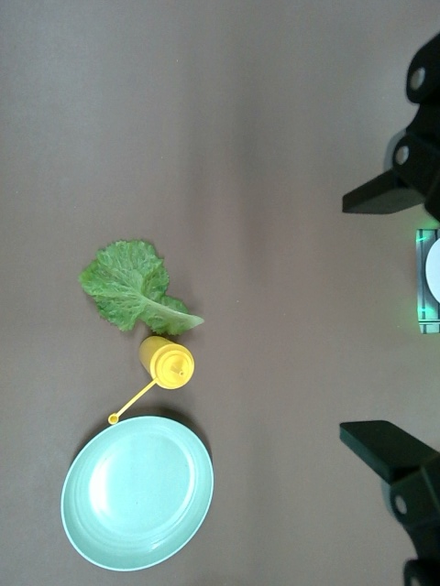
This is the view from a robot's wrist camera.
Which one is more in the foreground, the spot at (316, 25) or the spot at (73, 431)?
the spot at (73, 431)
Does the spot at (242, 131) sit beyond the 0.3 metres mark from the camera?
yes
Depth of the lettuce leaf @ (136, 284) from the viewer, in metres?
about 0.483 metres
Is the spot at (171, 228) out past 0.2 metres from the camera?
yes
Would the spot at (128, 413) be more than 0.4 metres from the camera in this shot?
yes
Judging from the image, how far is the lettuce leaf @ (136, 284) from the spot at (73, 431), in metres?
about 0.213 metres
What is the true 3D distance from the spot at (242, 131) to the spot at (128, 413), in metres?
about 0.461 metres
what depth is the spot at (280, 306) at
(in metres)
about 0.572 metres
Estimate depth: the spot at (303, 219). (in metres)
about 0.593 metres
